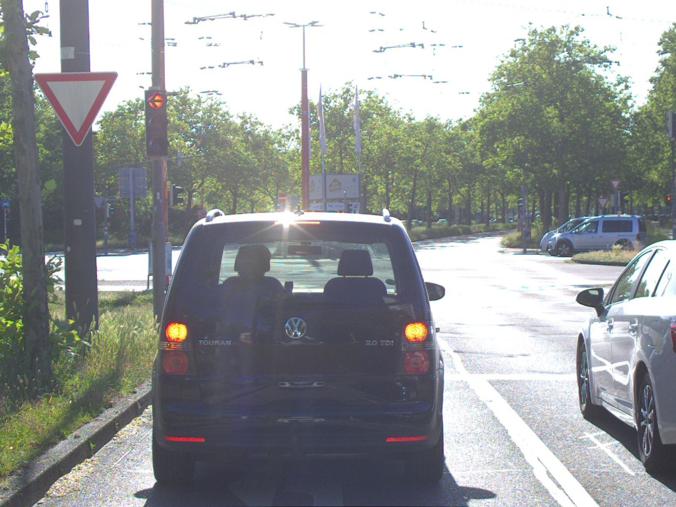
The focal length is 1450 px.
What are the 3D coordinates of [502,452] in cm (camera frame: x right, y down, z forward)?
(113, 137, 1000)

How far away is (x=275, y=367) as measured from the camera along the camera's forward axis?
8.06 meters

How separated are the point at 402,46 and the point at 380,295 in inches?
895

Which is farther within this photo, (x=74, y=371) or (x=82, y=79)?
(x=82, y=79)

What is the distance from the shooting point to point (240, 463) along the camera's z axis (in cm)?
832

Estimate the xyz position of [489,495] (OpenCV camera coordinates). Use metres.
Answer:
(0.87, 1.39, 8.36)

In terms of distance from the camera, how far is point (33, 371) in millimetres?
11867

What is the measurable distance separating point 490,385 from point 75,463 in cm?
618

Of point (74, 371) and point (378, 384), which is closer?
point (378, 384)

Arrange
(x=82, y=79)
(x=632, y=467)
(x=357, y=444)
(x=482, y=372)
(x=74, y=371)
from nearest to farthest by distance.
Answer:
(x=357, y=444) < (x=632, y=467) < (x=74, y=371) < (x=82, y=79) < (x=482, y=372)

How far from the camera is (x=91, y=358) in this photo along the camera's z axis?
45.0ft

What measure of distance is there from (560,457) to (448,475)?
1493 mm

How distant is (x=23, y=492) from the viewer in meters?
7.74

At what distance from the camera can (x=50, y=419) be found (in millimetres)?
10169

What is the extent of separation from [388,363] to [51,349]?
5.30m

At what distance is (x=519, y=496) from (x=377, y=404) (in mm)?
1086

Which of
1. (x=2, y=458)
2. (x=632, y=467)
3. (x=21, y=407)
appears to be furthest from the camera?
(x=21, y=407)

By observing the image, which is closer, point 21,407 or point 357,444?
point 357,444

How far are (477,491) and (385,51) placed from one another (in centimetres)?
2274

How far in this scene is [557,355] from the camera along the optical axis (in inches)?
700

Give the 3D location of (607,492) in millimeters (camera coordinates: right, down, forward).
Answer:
(1571, 1383, 8433)

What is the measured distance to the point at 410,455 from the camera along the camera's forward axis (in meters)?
8.00

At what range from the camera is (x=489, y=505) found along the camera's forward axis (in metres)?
8.13
